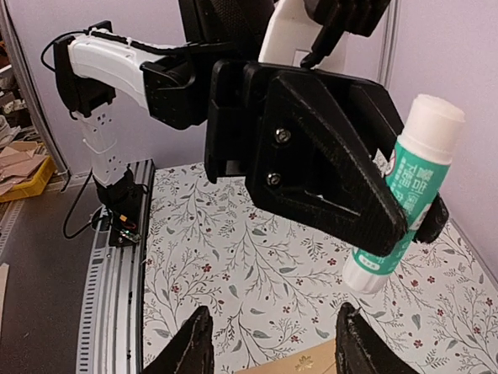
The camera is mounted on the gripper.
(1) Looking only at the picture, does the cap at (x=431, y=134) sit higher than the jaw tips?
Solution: yes
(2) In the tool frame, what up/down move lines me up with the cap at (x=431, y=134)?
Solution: up by 2.6 inches
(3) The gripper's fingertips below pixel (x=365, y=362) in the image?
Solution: no
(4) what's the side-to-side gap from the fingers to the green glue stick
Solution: right by 1.6 inches
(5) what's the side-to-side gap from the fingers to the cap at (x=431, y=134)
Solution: right by 1.7 inches
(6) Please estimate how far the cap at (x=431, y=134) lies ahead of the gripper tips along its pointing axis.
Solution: roughly 0.2 inches
